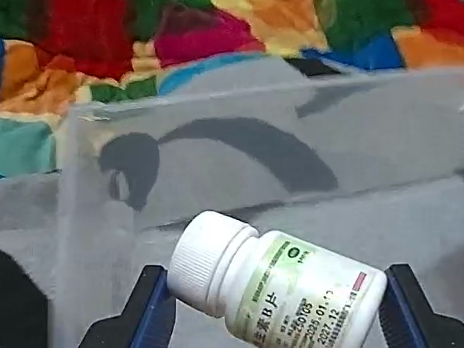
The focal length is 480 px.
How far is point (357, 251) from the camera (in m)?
0.23
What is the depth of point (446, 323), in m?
0.09
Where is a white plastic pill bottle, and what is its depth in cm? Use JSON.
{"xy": [285, 294], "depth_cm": 10.4}
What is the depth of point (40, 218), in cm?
37.6
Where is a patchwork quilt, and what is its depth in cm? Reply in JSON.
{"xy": [100, 0], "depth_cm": 55.5}
